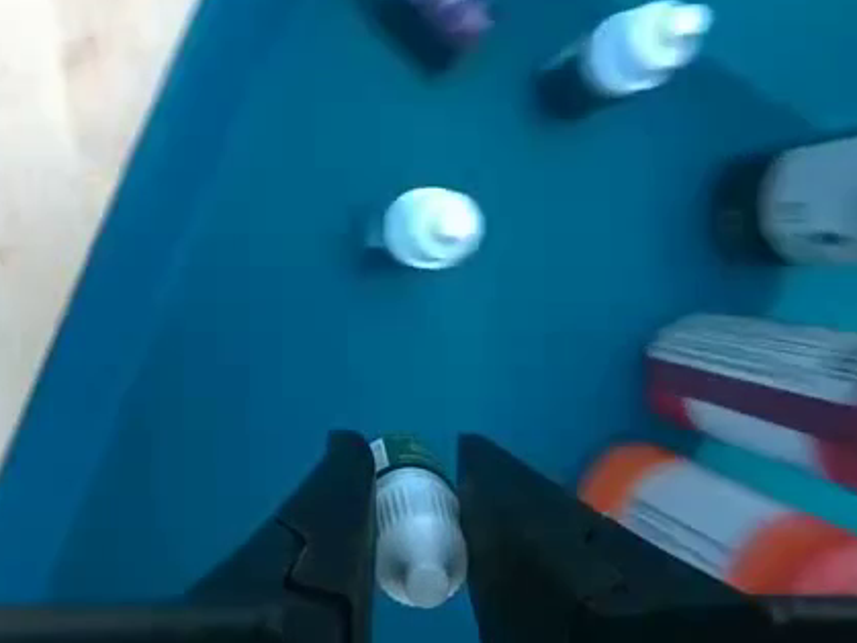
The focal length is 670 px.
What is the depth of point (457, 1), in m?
0.156
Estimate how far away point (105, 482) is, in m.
0.175
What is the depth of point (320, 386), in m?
0.183
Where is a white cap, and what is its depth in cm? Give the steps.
Position in the image: (422, 543)
Opposite edges: (421, 469), (421, 607)
Size in the image = 607 - 469 = 138 px
Actual size: about 2.0 cm
Distance from the camera = focal length * actual size / size in the image = 670 * 2.0 / 138 = 9.7 cm
